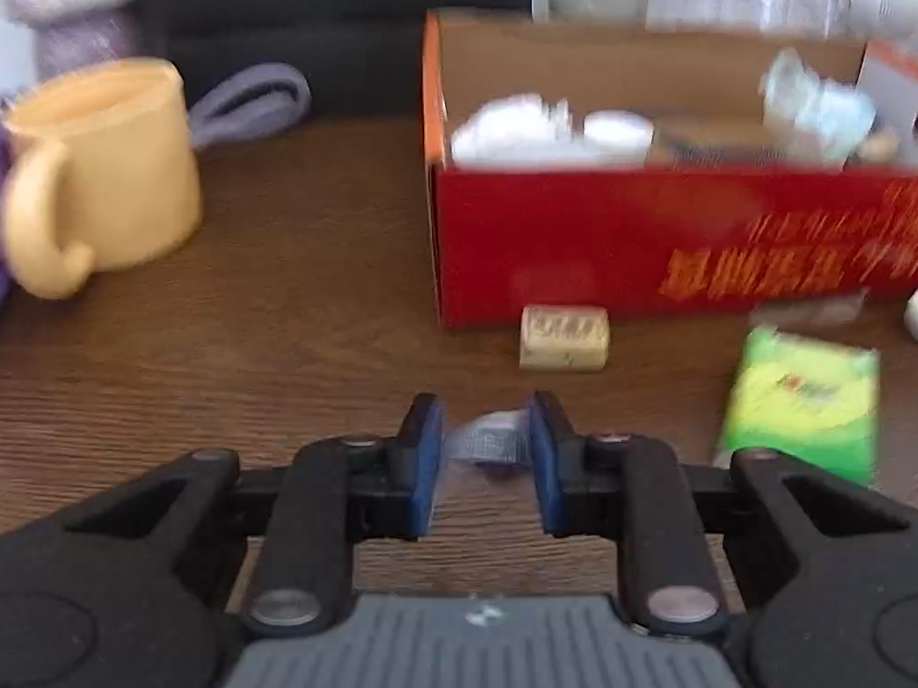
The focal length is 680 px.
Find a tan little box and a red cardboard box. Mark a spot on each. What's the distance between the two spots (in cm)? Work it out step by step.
Tan little box: at (564, 339), depth ≈ 24.6 cm
Red cardboard box: at (673, 250), depth ≈ 25.1 cm
Offset in the image plane ≈ 5.3 cm
Depth offset = 25.1 - 24.6 = 0.5 cm
Straight-line distance = √(offset in the image plane² + depth offset²) = √(5.3² + 0.5²) = 5.3 cm
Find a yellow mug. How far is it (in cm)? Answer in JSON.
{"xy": [110, 171], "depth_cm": 27.6}
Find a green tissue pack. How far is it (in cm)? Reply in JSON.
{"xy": [799, 400], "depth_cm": 20.2}
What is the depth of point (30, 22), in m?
0.398
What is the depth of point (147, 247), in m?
0.303
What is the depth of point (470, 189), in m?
0.230
